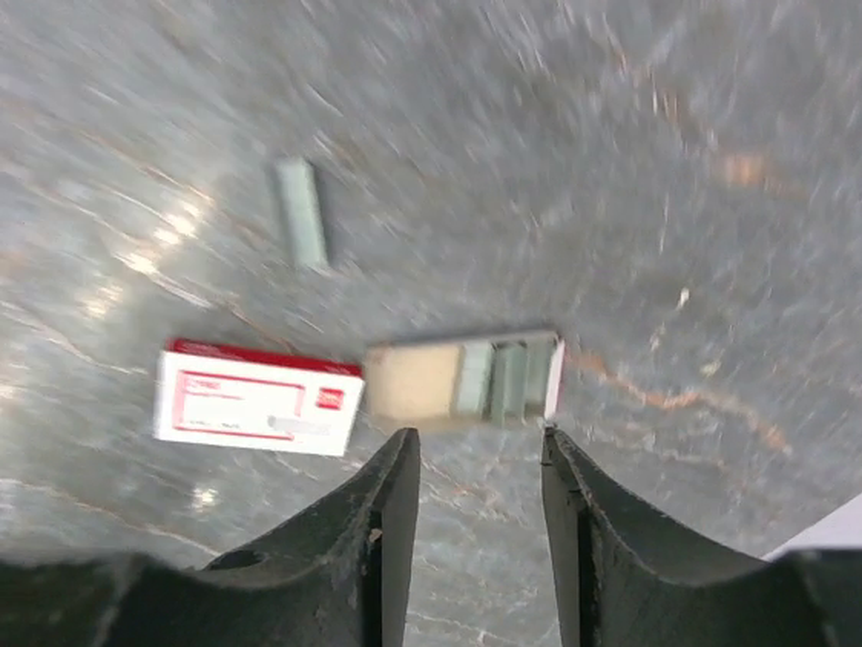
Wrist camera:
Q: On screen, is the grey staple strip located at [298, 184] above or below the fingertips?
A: Above.
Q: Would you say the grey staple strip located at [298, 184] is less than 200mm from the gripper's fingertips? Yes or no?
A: Yes.
